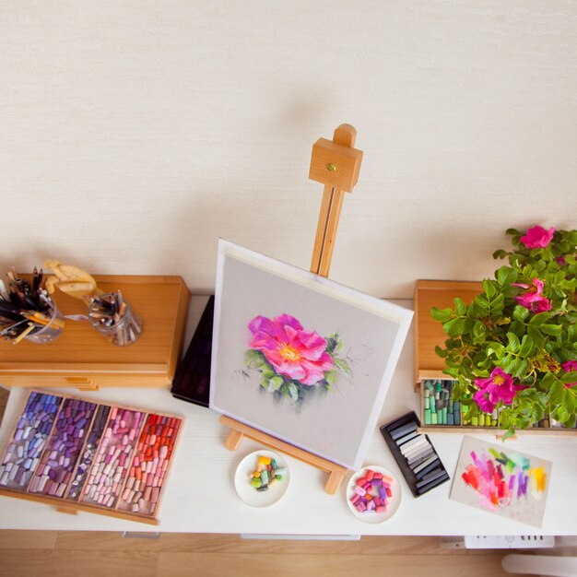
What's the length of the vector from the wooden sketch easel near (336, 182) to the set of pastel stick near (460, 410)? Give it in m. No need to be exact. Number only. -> 0.71
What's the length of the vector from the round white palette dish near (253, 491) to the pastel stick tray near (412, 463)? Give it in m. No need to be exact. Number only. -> 0.36
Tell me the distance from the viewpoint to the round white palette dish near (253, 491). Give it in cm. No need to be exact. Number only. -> 169
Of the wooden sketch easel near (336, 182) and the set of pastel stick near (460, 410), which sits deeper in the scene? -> set of pastel stick
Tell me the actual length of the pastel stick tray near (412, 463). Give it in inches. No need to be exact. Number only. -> 7
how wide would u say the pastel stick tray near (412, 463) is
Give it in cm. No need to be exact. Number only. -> 9
